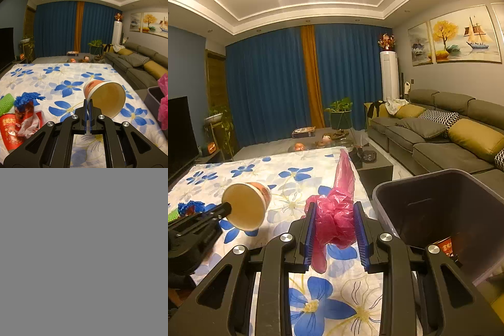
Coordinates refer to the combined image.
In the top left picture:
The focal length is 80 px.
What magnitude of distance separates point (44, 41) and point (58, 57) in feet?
3.165

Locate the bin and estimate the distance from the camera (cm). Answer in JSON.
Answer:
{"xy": [153, 98], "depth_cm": 17.8}

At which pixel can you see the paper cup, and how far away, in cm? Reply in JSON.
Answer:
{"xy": [105, 96], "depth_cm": 15.5}

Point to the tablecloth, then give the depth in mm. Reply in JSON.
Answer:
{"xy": [65, 79], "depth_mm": 341}

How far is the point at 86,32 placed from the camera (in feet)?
8.527

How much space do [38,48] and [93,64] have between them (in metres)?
3.116

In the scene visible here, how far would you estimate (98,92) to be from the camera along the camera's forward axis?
0.161 m

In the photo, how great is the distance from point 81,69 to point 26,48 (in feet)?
6.863

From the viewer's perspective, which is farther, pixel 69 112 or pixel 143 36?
pixel 143 36

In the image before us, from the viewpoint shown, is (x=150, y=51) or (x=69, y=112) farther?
(x=150, y=51)

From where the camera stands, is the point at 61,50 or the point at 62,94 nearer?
the point at 62,94

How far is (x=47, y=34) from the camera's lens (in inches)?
92.42

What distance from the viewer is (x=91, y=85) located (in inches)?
5.23

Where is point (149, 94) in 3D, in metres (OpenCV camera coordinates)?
(0.225, 0.038, 0.201)

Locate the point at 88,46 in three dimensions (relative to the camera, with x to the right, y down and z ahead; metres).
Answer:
(0.172, -1.520, 2.931)

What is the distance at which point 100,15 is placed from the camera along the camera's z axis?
2.193 metres

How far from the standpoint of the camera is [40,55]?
109.15 inches

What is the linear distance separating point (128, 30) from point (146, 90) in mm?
2772

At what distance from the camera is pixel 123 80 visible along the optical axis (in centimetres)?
36.4

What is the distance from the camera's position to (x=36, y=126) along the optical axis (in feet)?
0.350
